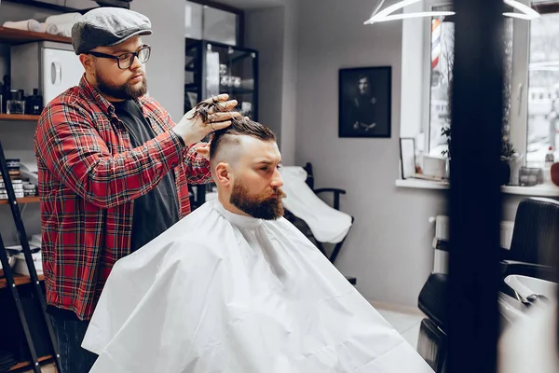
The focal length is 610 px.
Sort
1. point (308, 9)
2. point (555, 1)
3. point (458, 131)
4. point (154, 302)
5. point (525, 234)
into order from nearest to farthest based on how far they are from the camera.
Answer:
point (458, 131), point (154, 302), point (525, 234), point (555, 1), point (308, 9)

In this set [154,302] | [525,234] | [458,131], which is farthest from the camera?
[525,234]

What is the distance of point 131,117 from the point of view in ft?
5.76

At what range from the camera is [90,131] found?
61.8 inches

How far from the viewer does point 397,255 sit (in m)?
4.64

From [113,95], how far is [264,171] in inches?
18.0

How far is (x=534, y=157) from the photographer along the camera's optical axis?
4.32 metres

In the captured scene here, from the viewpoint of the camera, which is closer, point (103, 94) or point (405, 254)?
point (103, 94)

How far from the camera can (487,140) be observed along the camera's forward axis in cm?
39

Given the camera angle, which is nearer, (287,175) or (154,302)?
(154,302)

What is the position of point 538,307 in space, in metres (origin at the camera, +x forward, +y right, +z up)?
(1.37, 0.58, -0.27)

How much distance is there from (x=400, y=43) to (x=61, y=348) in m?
3.52

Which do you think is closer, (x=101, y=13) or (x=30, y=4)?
(x=101, y=13)

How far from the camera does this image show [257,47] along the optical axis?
16.5 ft

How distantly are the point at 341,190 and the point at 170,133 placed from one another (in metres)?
3.27

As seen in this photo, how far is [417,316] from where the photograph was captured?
448cm

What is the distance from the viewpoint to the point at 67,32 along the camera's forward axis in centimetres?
314

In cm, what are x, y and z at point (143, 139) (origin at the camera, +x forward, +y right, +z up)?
(175, -39, 13)

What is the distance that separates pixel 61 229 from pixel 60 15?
76.8 inches

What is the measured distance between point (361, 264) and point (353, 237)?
0.22 meters

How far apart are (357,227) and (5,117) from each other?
273cm

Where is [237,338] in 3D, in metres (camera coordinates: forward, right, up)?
(1.41, -0.10, -0.35)

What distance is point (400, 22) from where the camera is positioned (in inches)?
177
